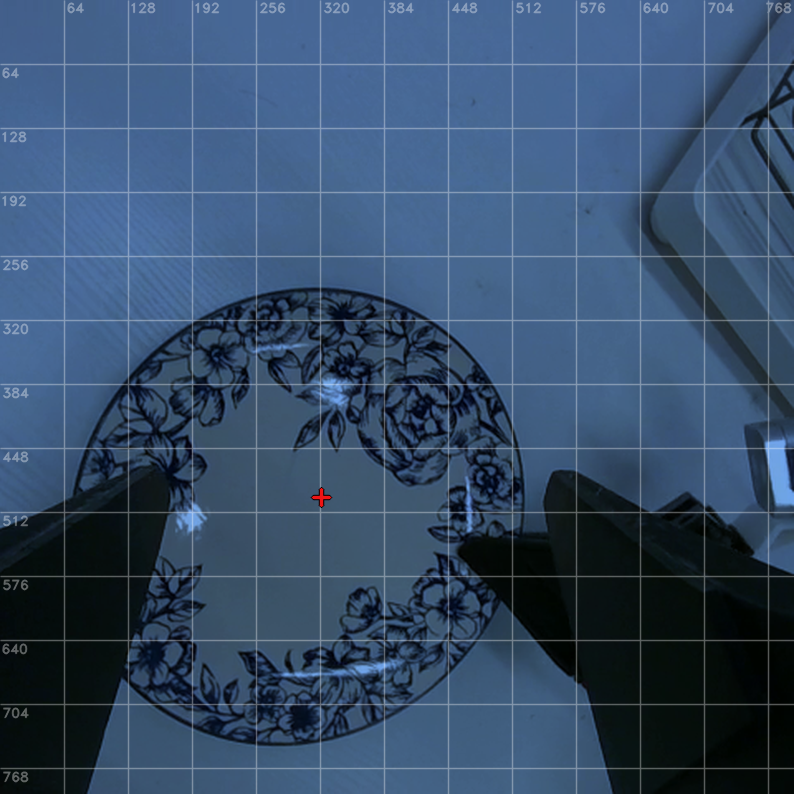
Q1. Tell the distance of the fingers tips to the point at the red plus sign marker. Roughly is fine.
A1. roughly 176 mm

